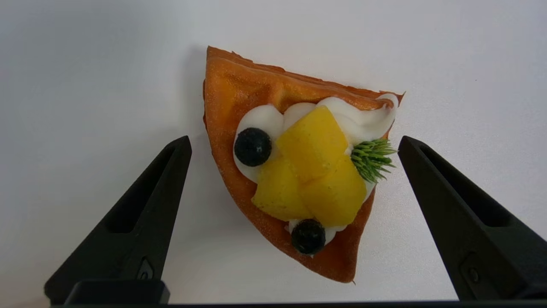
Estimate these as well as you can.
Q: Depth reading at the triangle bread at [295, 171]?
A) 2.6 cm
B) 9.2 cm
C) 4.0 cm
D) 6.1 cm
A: B
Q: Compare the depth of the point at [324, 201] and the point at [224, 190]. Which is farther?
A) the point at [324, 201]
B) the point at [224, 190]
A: B
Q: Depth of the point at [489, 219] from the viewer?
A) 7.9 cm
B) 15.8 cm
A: A
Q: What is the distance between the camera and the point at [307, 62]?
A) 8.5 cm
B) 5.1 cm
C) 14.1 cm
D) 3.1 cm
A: C
